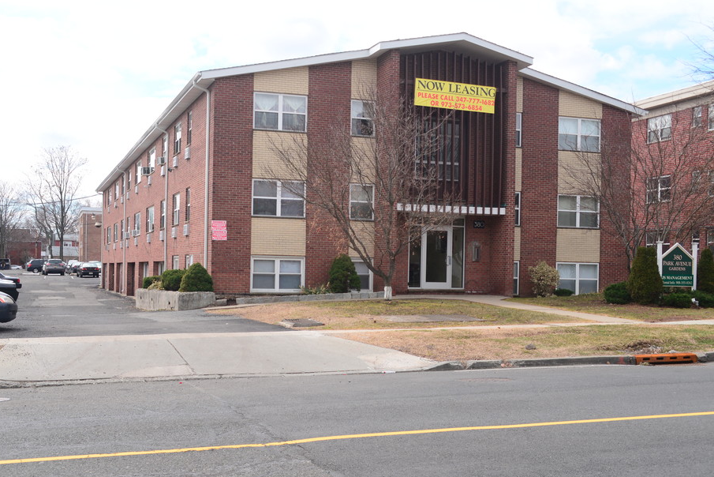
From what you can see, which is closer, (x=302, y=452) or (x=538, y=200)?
(x=302, y=452)

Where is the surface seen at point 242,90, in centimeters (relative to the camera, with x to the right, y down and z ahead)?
(-405, -523, 2394)

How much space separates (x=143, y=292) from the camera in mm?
27854

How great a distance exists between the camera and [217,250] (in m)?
23.7

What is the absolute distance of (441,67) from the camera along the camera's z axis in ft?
82.1

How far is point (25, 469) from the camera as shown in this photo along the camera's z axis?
5.29m

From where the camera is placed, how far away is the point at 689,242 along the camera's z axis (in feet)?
106

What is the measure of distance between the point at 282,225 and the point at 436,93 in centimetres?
738

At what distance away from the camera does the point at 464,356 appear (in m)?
12.3

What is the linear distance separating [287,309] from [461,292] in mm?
8989

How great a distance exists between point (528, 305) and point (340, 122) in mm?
8993

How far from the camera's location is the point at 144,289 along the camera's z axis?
1108 inches

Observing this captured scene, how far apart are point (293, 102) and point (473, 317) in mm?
10875

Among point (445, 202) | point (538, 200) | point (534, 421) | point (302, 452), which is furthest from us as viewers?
point (538, 200)

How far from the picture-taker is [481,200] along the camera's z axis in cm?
2568

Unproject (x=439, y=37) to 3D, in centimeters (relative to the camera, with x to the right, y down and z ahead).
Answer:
(294, -713, 2424)

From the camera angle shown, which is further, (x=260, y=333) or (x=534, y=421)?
(x=260, y=333)

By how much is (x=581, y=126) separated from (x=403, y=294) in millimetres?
10265

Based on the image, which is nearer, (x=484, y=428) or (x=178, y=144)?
(x=484, y=428)

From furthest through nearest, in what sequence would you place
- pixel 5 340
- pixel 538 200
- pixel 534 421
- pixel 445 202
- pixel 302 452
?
pixel 538 200 > pixel 445 202 > pixel 5 340 > pixel 534 421 > pixel 302 452

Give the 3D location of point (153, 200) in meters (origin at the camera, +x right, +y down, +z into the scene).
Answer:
(-10.35, -1.91, 34.18)

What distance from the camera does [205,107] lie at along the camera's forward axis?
25.0 meters

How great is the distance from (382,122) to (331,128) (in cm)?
349
